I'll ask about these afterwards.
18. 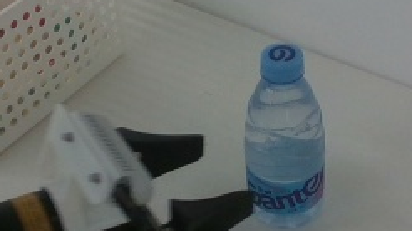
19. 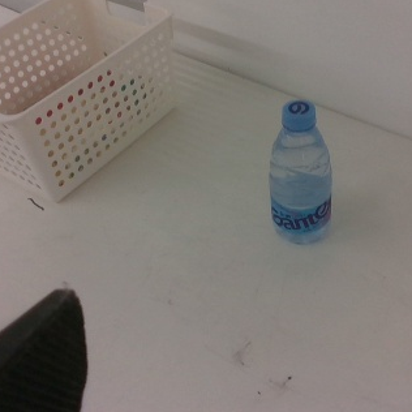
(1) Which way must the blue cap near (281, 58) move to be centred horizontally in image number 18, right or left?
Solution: left
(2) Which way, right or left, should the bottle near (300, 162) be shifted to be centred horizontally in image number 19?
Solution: left
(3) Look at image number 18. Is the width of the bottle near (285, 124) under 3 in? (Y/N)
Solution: Y
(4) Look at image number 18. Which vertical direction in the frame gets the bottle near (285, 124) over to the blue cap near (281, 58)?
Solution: up
